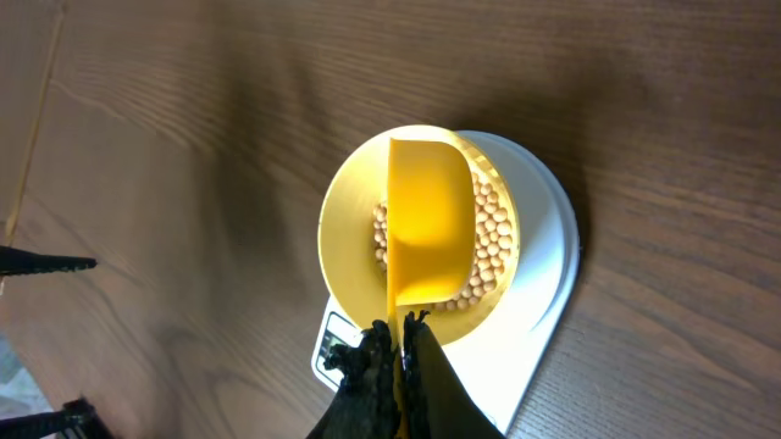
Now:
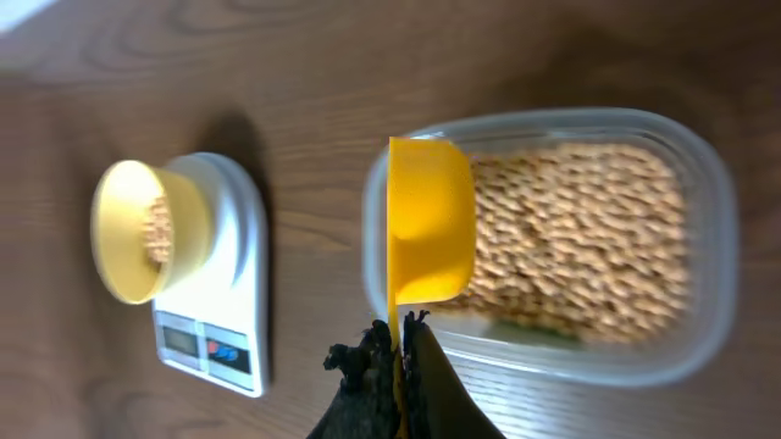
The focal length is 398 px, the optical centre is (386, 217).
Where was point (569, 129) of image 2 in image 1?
out of view
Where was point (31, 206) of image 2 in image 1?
[149, 91]
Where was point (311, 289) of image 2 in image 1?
[616, 399]
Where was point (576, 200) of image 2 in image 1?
out of view
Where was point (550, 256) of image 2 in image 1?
out of view
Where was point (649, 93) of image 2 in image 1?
out of view
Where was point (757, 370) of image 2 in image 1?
out of view
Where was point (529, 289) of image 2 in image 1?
out of view
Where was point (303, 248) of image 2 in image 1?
[623, 337]
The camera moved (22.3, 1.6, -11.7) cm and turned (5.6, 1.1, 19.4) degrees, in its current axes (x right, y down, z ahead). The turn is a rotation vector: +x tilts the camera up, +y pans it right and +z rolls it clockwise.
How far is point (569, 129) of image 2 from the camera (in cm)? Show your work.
Same point in image 1: out of view, so can't triangulate
Depth ≈ 17.9 cm
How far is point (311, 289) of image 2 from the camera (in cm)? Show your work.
Same point in image 1: (616, 399)
Lens distortion: small
With the camera's turn undone = (616, 399) rotated by (-5.6, -1.1, -19.4) degrees = (670, 355)
Shift in x = 670 − 311 = 359 px
Pixels from centre = 670 − 386 = 284 px
Depth = (focal length × move right − pixels from centre × move ahead) ÷ shift = (398 × 22.3 − 284 × (-11.7)) ÷ 359 = (8875.4 − (-3322.8)) ÷ 359 = 12198.2 ÷ 359 = 34.0 cm
